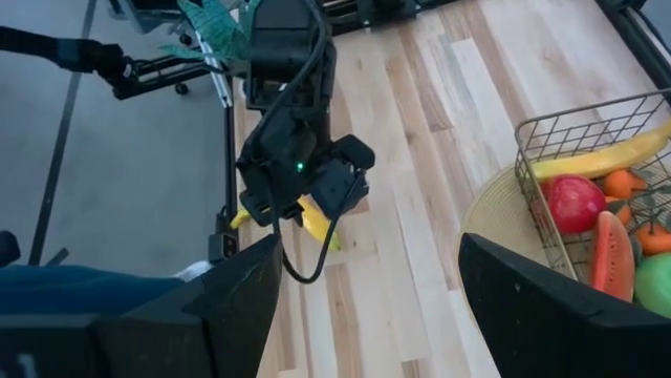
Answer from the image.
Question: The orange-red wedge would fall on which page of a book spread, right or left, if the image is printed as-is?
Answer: Right.

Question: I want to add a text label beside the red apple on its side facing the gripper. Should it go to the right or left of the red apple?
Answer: Left.

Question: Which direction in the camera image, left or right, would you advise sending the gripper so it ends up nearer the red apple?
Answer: Right.

